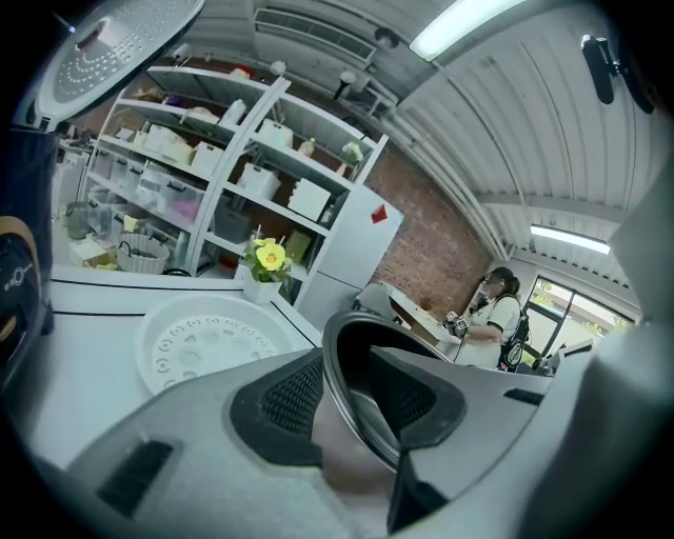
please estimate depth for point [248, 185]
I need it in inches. ~41.7 in.
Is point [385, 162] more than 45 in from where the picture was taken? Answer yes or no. Yes.
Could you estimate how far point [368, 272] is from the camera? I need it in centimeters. ~149.5 cm.
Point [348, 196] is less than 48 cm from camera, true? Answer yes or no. No.
